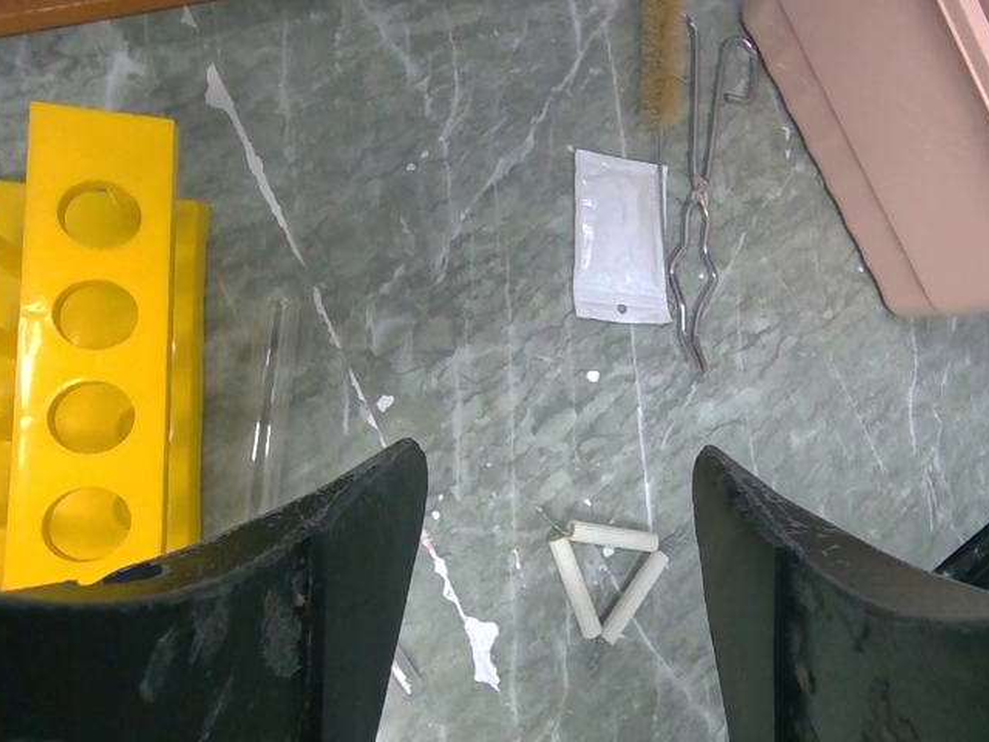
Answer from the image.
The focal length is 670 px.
With the gripper not moving, is it right or left that the yellow holed rack seen at x=79, y=428 must go in the image to align with it? right
the move from the yellow holed rack seen at x=79, y=428 to the pink bin seen at x=940, y=115 in camera left/right, up/down, forward/back? 34.5 centimeters right, 15.5 centimeters up and 14.9 centimeters forward
